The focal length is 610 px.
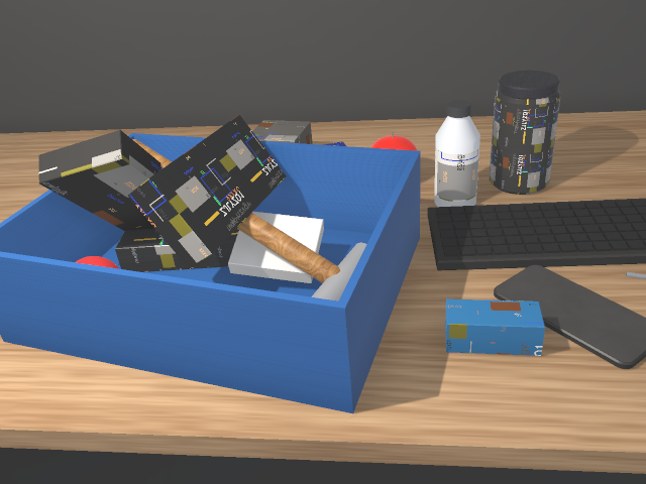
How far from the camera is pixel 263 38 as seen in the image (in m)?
1.069

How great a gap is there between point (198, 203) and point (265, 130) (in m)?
0.365

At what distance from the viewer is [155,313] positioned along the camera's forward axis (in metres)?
0.557

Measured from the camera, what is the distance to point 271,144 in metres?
0.767

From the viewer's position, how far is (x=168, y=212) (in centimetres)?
59.2

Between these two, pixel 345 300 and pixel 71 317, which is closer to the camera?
pixel 345 300

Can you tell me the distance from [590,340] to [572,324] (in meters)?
0.026

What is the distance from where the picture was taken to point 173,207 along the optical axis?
0.588 meters

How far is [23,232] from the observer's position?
66.8cm

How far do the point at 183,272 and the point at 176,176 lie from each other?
176 millimetres

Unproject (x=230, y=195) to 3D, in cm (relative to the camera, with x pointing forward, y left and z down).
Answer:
(66.1, 10.0, -5.1)

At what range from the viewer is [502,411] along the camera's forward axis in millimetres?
531

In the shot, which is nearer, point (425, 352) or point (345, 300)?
point (345, 300)

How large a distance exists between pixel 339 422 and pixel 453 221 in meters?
0.338

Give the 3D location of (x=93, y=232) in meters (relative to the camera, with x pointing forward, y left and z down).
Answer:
(0.775, 0.292, -0.012)

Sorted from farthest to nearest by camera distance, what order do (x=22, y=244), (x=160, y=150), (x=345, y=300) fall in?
1. (x=160, y=150)
2. (x=22, y=244)
3. (x=345, y=300)

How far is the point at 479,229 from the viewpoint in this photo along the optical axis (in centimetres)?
75.1

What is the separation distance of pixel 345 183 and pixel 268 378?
29.7 centimetres

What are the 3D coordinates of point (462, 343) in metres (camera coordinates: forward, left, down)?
(0.588, -0.135, 0.098)

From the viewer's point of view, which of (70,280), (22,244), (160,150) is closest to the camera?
(70,280)

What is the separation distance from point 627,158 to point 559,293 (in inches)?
15.07

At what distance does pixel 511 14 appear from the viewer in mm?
1003
